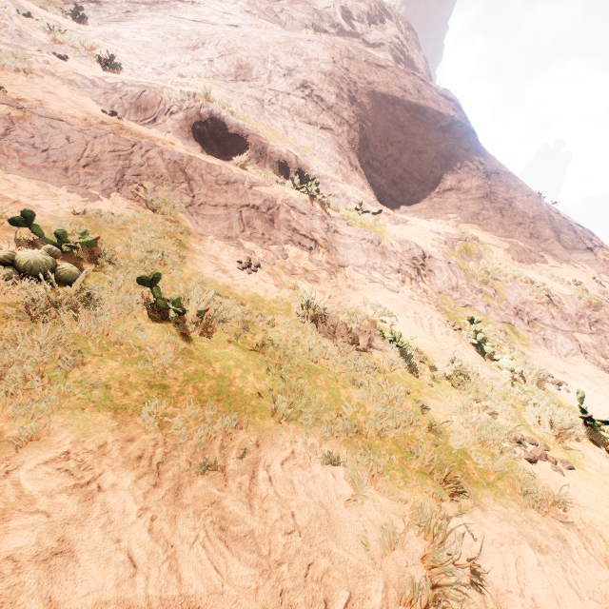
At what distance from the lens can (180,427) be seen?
2.06m

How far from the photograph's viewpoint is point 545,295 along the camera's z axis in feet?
32.7

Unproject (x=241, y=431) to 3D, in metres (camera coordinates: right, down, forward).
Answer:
(-0.48, 0.96, 2.30)

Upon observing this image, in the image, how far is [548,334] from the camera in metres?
8.82

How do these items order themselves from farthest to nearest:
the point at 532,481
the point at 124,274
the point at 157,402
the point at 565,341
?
the point at 565,341, the point at 124,274, the point at 532,481, the point at 157,402

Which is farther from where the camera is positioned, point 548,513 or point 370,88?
point 370,88

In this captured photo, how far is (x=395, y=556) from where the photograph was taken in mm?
1838

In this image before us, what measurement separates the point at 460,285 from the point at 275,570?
27.4 feet

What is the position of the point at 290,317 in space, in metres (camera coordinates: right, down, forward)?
(-0.21, 0.20, 4.69)

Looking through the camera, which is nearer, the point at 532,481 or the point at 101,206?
the point at 532,481

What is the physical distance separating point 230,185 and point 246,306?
11.8 feet

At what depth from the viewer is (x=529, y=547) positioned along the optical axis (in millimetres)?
2232

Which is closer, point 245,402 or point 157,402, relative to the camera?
point 157,402

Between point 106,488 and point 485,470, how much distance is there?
3.16 meters

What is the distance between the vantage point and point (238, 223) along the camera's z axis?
20.3 feet

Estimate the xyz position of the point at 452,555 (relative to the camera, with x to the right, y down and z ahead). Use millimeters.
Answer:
(904, 1531, 1859)

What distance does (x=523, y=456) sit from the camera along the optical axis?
341cm

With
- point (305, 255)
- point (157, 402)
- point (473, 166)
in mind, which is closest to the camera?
point (157, 402)

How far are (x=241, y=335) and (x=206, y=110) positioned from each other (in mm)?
7790

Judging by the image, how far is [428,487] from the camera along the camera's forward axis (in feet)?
7.41

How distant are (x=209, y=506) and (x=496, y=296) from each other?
9628mm

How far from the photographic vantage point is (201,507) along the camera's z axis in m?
1.70

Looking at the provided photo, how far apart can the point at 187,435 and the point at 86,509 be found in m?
0.61
